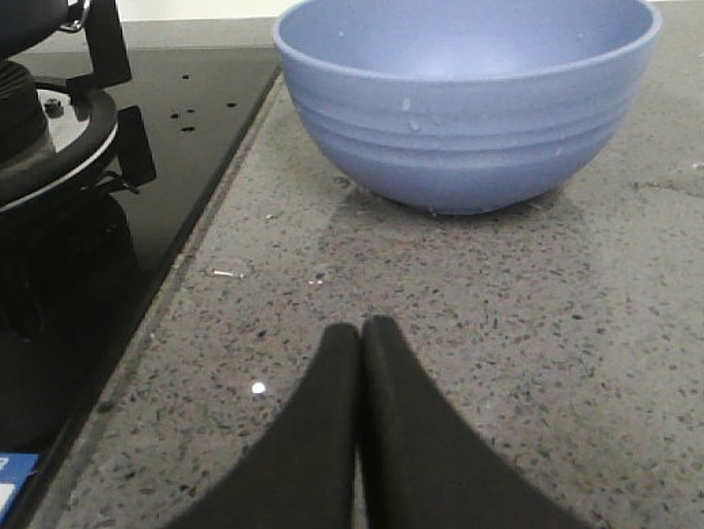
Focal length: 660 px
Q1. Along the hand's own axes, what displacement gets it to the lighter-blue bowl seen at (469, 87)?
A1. Right: 0.033m, up: 0.029m, forward: 0.100m.

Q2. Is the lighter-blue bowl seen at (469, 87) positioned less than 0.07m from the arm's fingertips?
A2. No.

